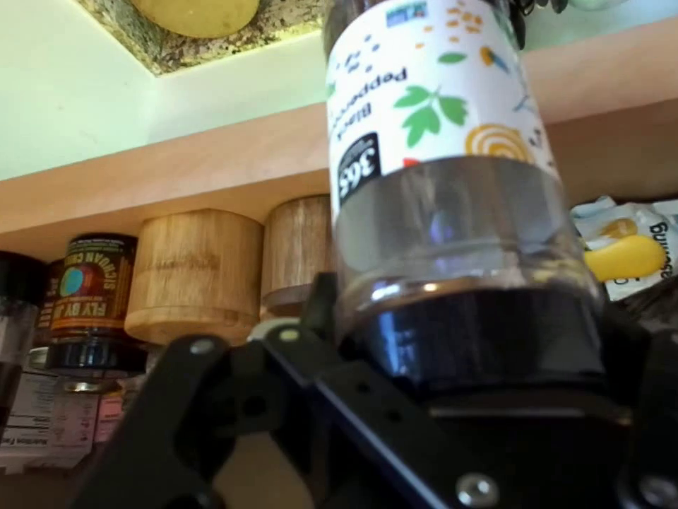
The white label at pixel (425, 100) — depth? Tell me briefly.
141 mm, roughly.
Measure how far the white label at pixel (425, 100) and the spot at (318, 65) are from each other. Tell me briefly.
Estimated: 612 mm.
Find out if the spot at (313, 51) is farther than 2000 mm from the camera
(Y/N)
N.
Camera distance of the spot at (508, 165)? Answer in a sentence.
The depth is 131 mm.
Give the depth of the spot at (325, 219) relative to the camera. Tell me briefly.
Maybe 295 mm.
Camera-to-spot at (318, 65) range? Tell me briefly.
Around 711 mm.
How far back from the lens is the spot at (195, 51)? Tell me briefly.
Looks like 784 mm.
